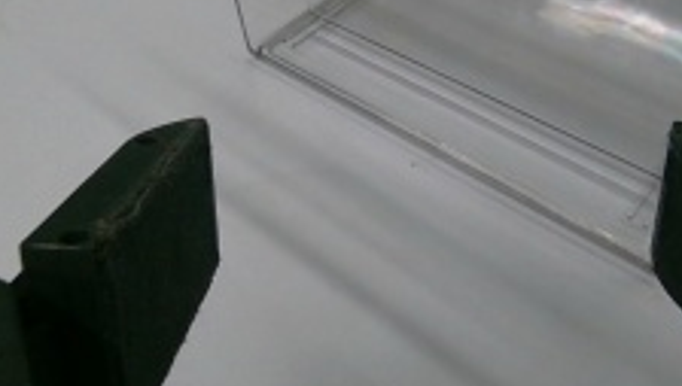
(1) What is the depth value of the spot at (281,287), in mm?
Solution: 180 millimetres
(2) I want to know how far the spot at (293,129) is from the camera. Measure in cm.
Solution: 21.7 centimetres
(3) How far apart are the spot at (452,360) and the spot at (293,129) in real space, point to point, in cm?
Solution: 9.3 centimetres
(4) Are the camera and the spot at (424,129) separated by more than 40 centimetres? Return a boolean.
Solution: false
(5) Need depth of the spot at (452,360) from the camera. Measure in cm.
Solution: 16.2 centimetres
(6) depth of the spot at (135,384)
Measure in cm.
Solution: 7.7 centimetres
